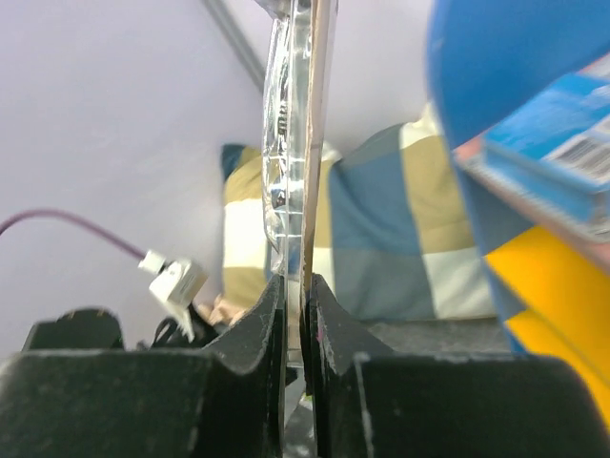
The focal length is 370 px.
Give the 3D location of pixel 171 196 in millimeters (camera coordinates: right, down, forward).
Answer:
(-275, -70, 774)

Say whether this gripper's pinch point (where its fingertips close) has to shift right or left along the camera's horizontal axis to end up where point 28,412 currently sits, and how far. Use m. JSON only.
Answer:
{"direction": "left", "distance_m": 0.021}

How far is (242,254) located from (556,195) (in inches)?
24.51

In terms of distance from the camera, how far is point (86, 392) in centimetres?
3.2

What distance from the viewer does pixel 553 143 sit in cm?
20.2

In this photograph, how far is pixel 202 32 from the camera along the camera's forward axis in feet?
2.41

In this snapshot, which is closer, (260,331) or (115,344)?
(260,331)

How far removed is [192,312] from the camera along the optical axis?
1.241 ft

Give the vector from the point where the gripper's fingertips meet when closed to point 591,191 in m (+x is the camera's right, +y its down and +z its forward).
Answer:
(0.139, -0.039, 0.026)

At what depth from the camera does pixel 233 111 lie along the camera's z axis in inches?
32.22

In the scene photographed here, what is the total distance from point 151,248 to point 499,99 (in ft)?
2.29

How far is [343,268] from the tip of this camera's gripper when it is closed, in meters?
0.48

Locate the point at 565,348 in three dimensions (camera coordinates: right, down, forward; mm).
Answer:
(274, 124, 385)

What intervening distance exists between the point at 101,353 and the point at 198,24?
0.83 metres

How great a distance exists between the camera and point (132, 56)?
66.5 centimetres

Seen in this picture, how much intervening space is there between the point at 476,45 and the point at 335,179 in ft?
1.39

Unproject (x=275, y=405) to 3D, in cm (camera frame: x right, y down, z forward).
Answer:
(-0.7, 4.6, 9.7)

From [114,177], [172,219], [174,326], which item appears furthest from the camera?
[172,219]

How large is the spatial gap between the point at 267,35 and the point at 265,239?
1.316ft

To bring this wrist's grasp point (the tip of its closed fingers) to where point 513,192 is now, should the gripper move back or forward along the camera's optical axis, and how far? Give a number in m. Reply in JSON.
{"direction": "forward", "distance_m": 0.069}

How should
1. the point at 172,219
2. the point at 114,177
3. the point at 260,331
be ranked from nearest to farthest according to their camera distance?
the point at 260,331 < the point at 114,177 < the point at 172,219

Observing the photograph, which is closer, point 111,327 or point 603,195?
point 603,195

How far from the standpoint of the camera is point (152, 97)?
0.70 metres

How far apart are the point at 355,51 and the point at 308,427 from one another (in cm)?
60.9

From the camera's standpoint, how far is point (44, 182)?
2.045 feet

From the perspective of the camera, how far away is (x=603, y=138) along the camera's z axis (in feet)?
0.62

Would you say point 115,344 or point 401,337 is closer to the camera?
point 115,344
